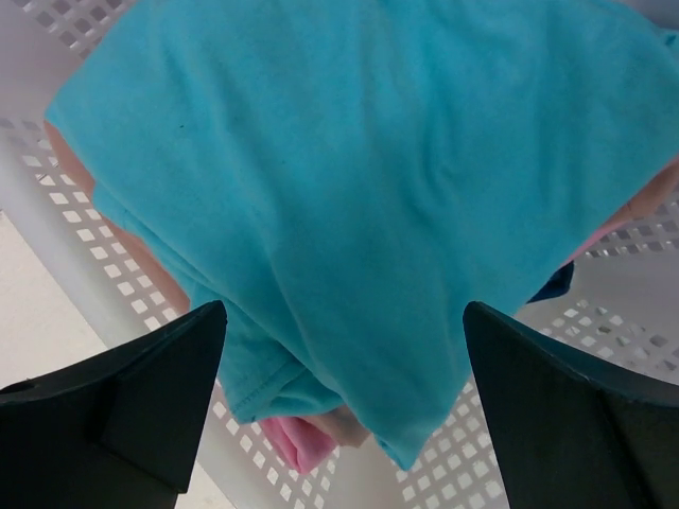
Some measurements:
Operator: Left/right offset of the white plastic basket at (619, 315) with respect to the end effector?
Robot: Best guess: 16.0 centimeters right.
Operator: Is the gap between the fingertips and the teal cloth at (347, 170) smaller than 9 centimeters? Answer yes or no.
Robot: yes
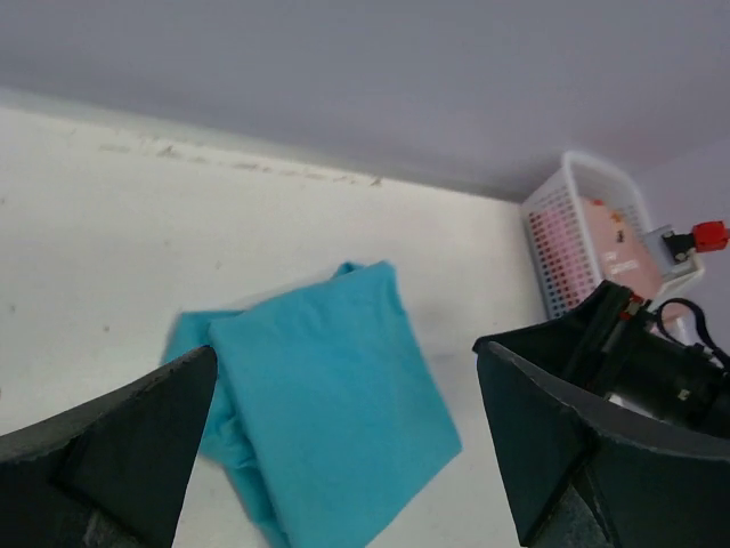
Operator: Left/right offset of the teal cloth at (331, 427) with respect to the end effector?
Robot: Best guess: 2.5 centimeters left.
